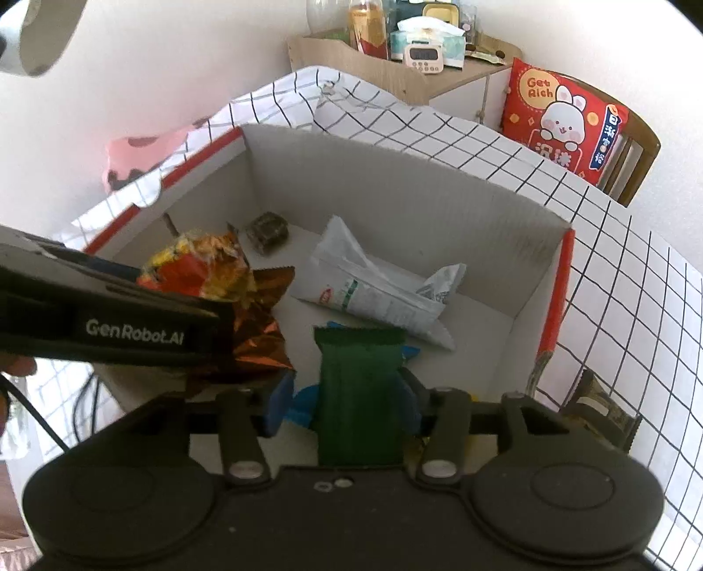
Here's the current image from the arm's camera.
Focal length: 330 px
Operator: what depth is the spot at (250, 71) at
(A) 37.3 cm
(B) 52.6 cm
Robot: (B)
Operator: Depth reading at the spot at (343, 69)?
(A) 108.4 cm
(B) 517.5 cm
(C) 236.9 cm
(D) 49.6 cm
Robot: (D)
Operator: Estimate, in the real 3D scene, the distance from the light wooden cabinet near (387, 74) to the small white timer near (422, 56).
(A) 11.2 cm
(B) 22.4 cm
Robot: (A)
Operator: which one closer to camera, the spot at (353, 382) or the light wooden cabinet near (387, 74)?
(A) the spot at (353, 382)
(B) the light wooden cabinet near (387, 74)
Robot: (A)
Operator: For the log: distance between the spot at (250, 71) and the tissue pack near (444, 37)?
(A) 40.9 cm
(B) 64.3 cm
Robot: (A)
